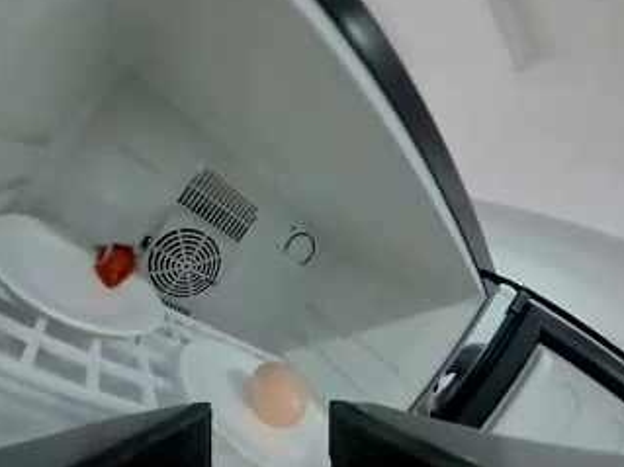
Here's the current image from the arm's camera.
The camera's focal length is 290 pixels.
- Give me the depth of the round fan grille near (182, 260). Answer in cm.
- Somewhere near 30.6 cm.
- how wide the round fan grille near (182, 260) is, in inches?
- 3.1 in
